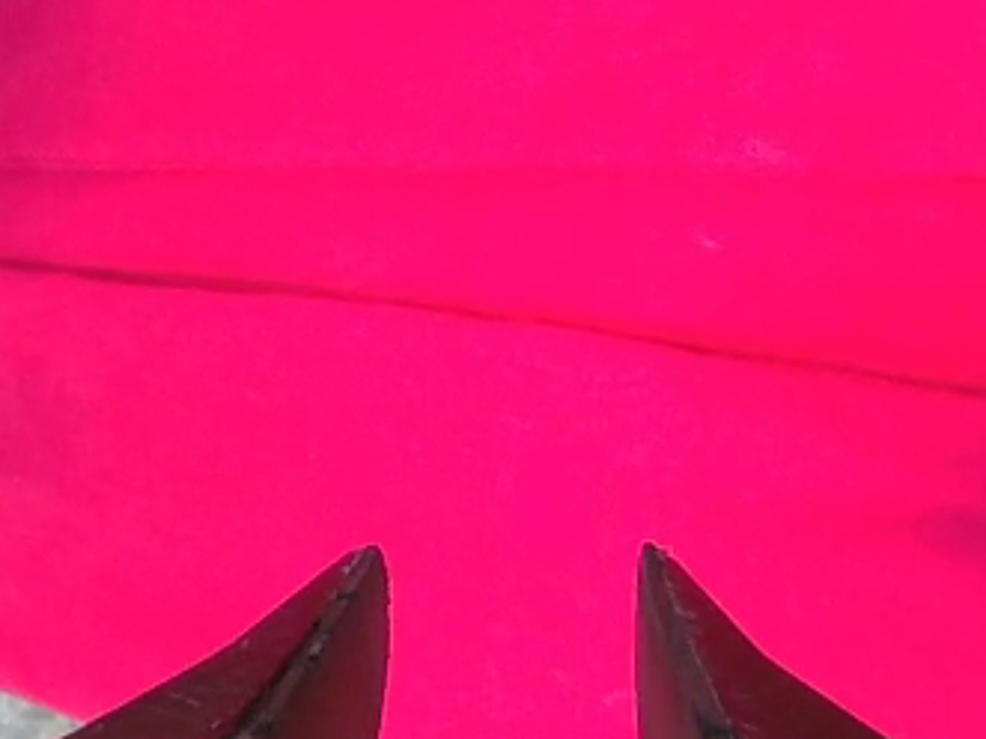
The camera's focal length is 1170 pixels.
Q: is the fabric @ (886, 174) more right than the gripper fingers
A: Yep
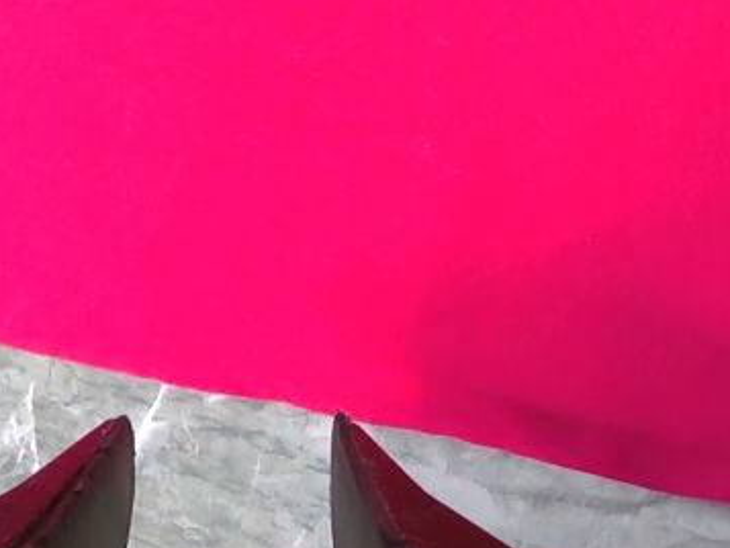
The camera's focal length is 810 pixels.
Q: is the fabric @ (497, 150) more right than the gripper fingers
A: Yep
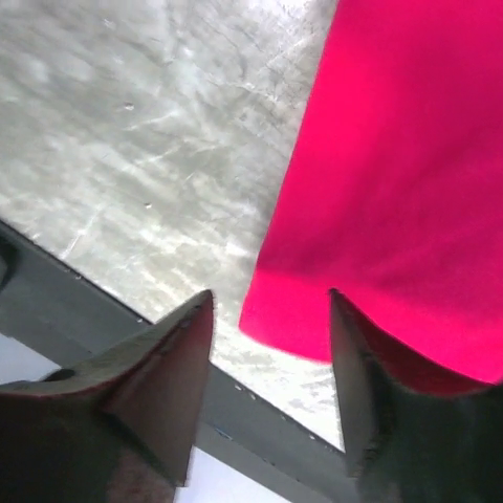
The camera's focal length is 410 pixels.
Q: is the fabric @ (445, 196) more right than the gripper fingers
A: Yep
